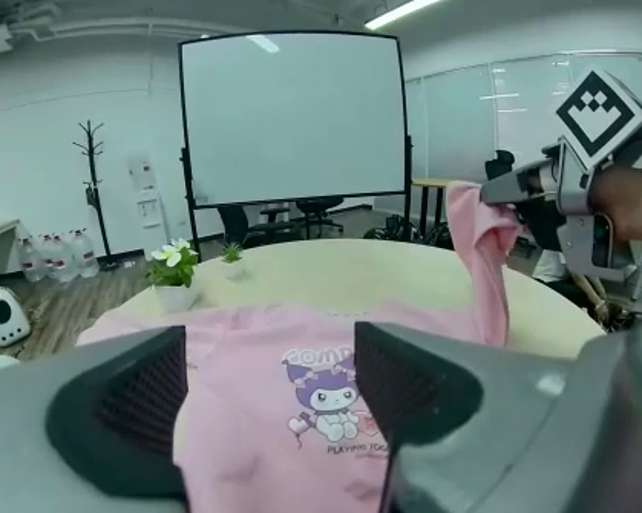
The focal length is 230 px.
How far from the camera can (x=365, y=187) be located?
1.25 m

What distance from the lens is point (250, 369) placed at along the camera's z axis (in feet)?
1.00

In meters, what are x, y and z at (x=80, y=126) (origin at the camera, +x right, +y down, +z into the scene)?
(-2.633, -1.375, 1.430)

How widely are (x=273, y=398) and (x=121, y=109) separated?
10.521 ft

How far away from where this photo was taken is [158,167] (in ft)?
7.14

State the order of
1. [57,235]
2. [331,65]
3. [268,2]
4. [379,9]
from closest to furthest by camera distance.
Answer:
[331,65] → [57,235] → [268,2] → [379,9]

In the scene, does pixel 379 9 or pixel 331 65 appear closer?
pixel 331 65

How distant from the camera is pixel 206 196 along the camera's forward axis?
1054 millimetres

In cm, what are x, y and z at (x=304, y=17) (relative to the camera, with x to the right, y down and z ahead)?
(-5.0, -362.6, 244.6)

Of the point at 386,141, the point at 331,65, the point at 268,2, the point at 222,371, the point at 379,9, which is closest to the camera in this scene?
the point at 222,371

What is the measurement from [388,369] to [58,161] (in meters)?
3.30

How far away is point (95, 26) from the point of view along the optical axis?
89.2 centimetres

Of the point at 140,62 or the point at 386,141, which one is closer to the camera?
the point at 386,141

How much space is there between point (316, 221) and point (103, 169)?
2897 millimetres

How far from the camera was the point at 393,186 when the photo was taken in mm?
1283

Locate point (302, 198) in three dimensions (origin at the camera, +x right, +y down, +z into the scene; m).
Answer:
(-0.091, -0.303, 1.187)

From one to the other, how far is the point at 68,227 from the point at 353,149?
305.5cm

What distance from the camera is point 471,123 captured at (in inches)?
112.05

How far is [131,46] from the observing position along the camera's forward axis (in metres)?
1.47

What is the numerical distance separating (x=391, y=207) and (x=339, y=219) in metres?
1.14

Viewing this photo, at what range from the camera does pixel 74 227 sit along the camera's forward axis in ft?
5.56

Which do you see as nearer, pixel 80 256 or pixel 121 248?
pixel 80 256

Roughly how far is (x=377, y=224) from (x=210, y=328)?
3.62m
